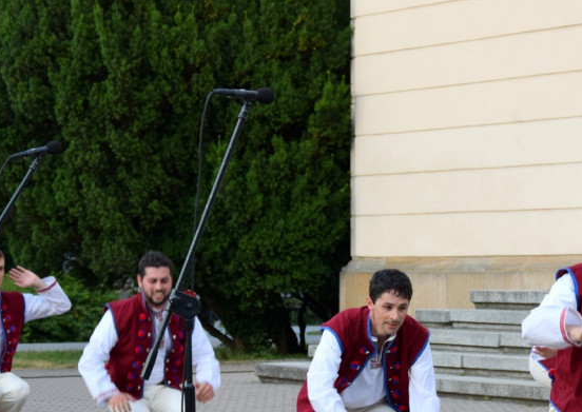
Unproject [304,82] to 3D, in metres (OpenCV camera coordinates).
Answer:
(0.19, -1.72, 20.68)

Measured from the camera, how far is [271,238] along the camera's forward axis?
2036cm

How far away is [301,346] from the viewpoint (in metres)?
23.2

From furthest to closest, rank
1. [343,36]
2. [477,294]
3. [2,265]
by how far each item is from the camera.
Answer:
1. [343,36]
2. [477,294]
3. [2,265]

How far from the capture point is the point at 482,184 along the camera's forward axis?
1937 cm

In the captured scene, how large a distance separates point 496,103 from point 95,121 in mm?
5534

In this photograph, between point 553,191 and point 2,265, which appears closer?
point 2,265

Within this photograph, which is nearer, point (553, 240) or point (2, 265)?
point (2, 265)

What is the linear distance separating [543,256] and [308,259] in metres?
3.72

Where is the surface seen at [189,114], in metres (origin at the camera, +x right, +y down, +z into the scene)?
(-1.40, -1.26, 20.57)

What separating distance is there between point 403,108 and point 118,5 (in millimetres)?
4124

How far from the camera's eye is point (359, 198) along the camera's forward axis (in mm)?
20975

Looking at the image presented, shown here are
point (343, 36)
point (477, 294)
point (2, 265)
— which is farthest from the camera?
point (343, 36)

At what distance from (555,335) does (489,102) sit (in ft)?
43.8

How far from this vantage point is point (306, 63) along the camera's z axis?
68.6ft

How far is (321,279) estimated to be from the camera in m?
21.4

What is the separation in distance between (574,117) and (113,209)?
6.47 m

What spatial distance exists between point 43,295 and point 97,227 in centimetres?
913

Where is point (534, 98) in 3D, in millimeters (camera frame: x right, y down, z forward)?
(3092, -1372, 18734)

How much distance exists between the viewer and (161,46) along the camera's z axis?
20320 millimetres

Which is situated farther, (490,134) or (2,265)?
(490,134)

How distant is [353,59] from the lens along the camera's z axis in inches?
831

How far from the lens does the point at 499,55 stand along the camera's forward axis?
19.1m
